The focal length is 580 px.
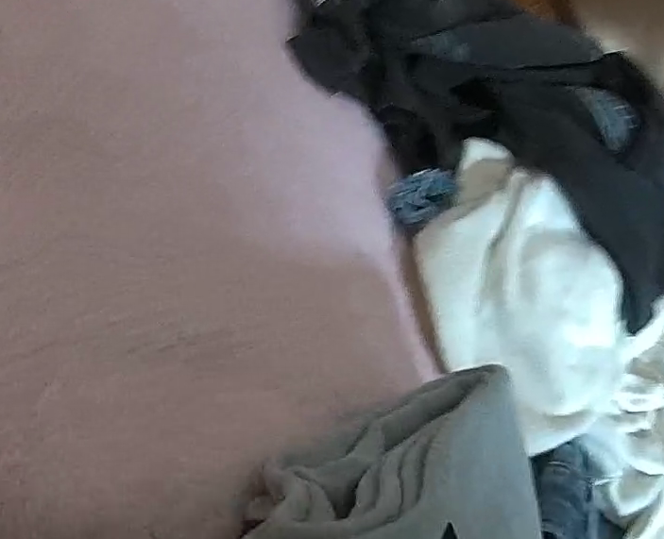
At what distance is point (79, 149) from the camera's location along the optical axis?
132mm

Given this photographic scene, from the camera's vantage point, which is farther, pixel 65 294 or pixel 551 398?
pixel 551 398

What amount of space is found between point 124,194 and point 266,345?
0.060 m

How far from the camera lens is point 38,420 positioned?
0.344 ft

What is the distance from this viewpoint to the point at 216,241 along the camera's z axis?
0.163m

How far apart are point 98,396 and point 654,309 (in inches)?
10.96

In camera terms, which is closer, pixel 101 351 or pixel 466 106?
pixel 101 351

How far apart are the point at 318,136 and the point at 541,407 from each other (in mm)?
148

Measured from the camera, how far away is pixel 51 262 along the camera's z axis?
0.389ft

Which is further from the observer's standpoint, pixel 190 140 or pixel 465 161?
pixel 465 161

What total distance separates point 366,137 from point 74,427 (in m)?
0.185

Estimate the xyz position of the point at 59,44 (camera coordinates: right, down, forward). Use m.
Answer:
(-0.071, -0.063, 0.134)

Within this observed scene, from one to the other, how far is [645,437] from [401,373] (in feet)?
0.548

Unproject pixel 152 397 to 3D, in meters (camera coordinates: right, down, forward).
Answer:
(-0.043, 0.029, 0.130)

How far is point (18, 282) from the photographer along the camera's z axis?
110mm

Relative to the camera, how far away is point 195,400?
0.141m

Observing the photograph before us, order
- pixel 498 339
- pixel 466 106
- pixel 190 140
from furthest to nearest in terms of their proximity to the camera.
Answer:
1. pixel 466 106
2. pixel 498 339
3. pixel 190 140

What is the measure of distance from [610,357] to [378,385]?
0.135m

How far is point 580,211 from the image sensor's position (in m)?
0.260

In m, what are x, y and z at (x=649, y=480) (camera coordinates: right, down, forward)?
(0.176, 0.109, 0.269)

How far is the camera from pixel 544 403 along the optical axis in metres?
0.237

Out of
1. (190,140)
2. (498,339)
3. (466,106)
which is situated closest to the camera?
(190,140)

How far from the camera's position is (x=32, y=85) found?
0.125 m
